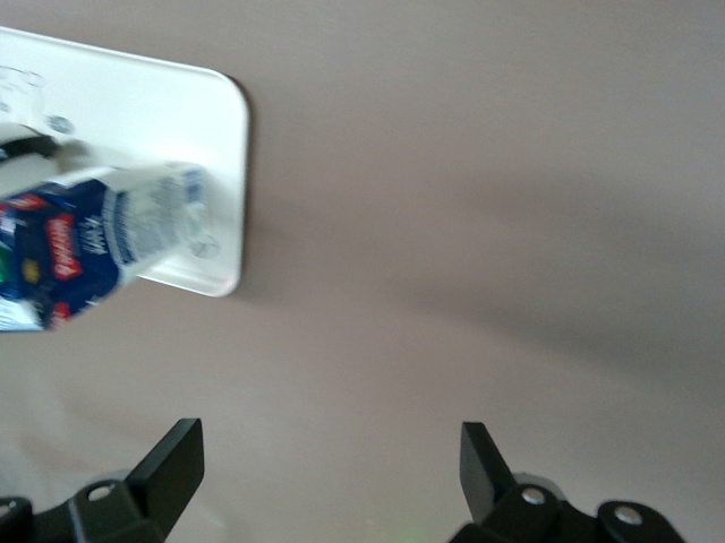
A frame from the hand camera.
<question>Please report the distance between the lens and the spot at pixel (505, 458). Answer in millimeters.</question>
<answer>Roughly 472 millimeters</answer>
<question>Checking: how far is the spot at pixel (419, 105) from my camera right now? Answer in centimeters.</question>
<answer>Roughly 35.1 centimeters</answer>
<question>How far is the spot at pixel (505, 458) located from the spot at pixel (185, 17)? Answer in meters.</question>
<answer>Roughly 0.526 meters</answer>
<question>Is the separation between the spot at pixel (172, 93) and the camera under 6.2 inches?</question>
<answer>No</answer>
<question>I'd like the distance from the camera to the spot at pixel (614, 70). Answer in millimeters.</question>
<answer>Roughly 312 millimeters</answer>
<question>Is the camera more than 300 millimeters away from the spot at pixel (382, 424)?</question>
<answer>Yes</answer>
